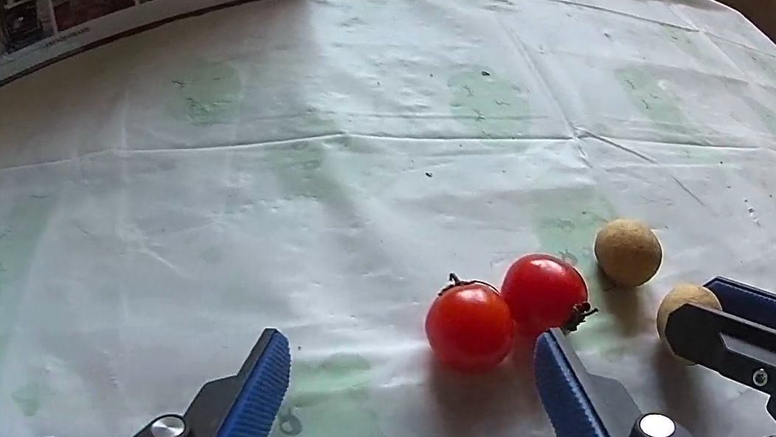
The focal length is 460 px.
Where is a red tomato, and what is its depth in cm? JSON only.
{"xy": [469, 323], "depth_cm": 12.8}
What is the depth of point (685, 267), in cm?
17.6
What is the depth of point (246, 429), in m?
0.084
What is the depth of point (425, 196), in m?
0.186
